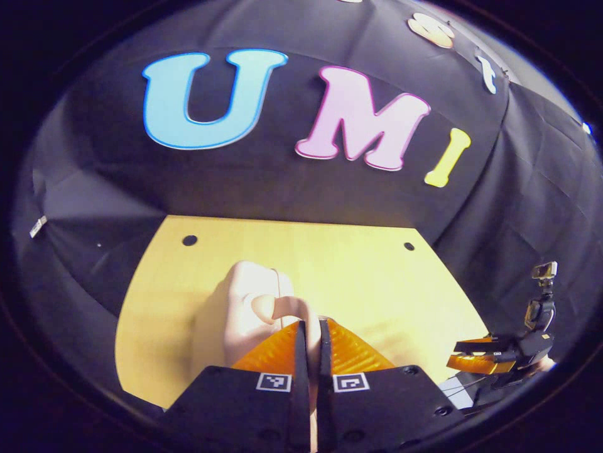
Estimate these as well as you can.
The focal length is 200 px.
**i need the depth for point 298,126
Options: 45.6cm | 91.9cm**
45.6cm

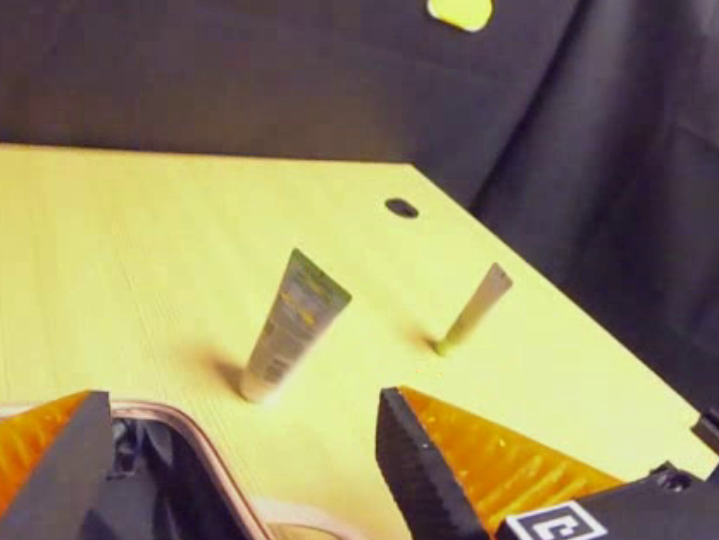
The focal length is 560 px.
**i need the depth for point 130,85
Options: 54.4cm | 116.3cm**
54.4cm

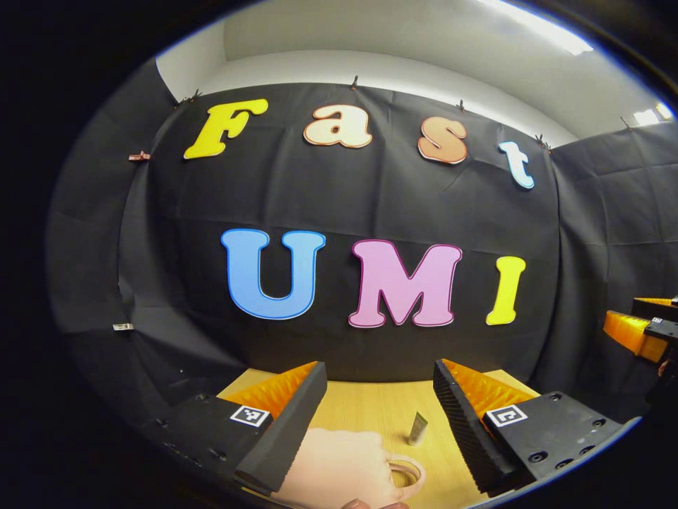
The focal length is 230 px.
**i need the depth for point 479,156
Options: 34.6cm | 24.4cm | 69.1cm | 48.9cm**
69.1cm

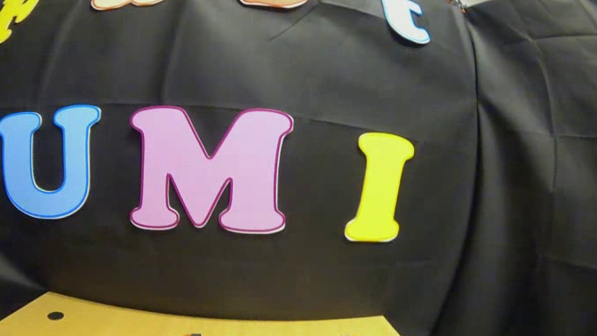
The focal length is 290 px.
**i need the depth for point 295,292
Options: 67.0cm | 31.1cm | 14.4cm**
67.0cm

